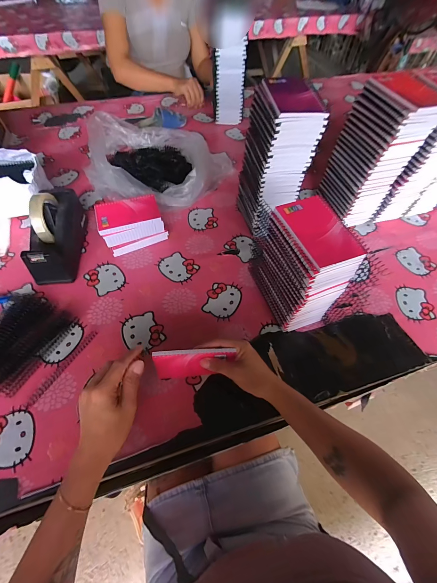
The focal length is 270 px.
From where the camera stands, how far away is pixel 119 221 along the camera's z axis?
0.574 meters

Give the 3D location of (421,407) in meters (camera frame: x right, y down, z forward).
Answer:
(1.018, 0.583, 1.341)

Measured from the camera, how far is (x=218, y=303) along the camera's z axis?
1.821 feet

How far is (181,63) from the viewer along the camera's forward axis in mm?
1165

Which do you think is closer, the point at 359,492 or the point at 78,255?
the point at 359,492

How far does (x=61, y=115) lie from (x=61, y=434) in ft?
3.593

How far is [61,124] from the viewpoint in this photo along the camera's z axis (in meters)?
0.940

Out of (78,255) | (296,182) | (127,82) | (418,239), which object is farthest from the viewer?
(127,82)

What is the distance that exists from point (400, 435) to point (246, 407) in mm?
1309

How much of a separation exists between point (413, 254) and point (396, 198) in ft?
0.458

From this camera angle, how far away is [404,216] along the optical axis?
28.29 inches

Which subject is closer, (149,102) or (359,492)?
(359,492)

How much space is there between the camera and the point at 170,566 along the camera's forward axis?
0.435 metres

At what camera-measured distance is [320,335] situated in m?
0.521

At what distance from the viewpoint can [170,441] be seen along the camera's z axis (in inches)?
16.68

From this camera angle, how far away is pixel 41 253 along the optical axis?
510 mm

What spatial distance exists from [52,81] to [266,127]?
2.488m

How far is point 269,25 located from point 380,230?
2004 millimetres

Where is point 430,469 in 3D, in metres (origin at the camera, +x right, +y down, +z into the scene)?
(0.967, 0.812, 1.217)

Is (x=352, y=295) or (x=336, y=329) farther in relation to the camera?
(x=336, y=329)

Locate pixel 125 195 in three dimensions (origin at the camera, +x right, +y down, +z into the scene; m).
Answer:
(-0.230, -0.238, 0.661)

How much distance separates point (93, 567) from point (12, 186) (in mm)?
1289

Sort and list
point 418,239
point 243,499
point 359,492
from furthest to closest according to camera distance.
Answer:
point 418,239, point 243,499, point 359,492
